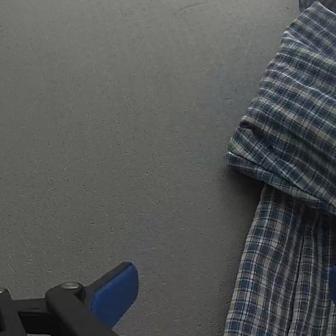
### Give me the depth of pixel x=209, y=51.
12.5 inches.

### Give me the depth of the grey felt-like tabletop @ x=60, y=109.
10.0 inches.

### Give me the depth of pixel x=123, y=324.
7.1 inches.

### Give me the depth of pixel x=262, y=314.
7.3 inches.

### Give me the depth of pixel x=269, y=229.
8.4 inches.

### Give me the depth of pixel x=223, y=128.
10.5 inches.

